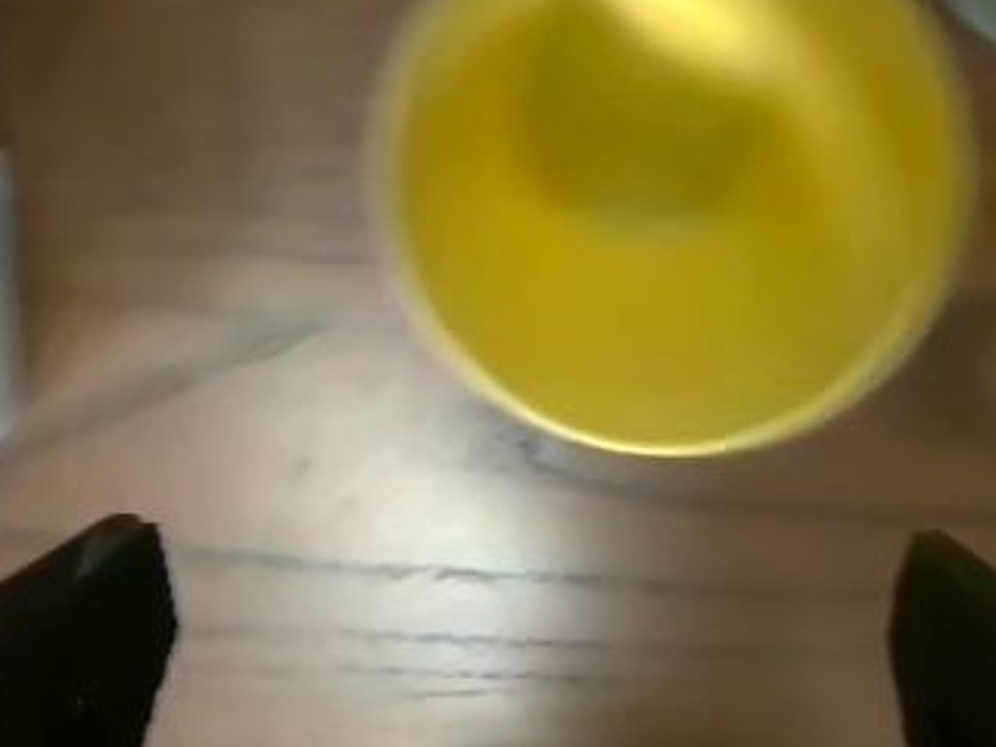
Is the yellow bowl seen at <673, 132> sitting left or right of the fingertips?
To grasp the yellow bowl seen at <673, 132>, the jaws have to slide right.
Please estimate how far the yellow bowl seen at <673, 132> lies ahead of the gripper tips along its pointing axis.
Looking down the gripper's axis, the fingertips are behind the yellow bowl seen at <673, 132> by 0.128 meters.
